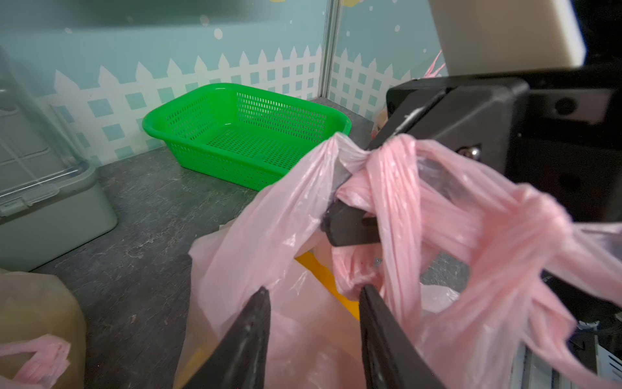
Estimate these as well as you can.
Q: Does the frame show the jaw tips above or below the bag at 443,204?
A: below
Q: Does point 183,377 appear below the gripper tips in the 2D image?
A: yes
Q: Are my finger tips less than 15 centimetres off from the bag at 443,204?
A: yes
